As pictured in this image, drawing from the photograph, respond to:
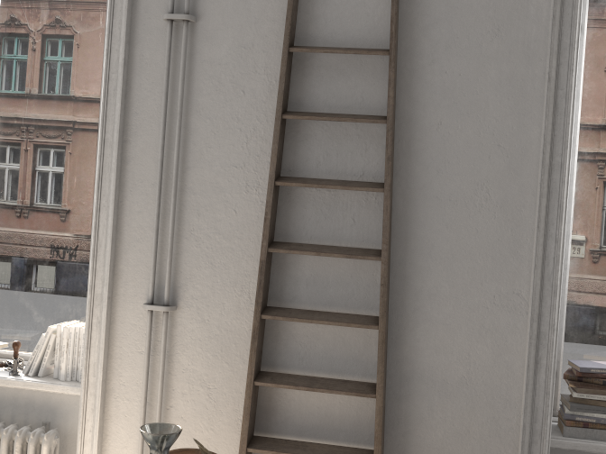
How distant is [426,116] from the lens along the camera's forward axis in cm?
303

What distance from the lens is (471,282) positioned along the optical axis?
3008 millimetres

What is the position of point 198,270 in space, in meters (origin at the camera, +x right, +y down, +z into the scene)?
(-0.42, 0.17, 3.21)

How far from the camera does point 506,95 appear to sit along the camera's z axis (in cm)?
297

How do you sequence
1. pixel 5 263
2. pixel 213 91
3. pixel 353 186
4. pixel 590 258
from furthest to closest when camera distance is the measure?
pixel 5 263 > pixel 590 258 > pixel 213 91 > pixel 353 186

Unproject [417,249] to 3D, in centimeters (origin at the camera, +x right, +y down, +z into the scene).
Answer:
(44, 9, 305)

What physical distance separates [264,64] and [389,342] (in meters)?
1.19

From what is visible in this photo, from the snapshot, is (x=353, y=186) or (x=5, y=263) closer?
(x=353, y=186)

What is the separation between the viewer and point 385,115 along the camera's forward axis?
306 cm

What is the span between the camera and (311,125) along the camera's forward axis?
312cm

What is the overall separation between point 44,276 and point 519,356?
227cm

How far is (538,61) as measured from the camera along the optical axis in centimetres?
295

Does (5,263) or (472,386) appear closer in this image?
(472,386)

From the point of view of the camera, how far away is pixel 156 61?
127 inches

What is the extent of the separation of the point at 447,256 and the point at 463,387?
0.50m

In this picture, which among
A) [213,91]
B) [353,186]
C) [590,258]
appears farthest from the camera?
[590,258]

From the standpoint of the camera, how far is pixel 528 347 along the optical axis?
115 inches

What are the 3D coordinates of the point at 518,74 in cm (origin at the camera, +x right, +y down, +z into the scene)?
(81, -57, 296)

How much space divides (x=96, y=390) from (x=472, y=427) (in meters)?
1.51

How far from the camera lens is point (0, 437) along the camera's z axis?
3538 mm

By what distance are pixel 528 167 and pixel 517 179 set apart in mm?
63

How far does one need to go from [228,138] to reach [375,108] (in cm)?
60
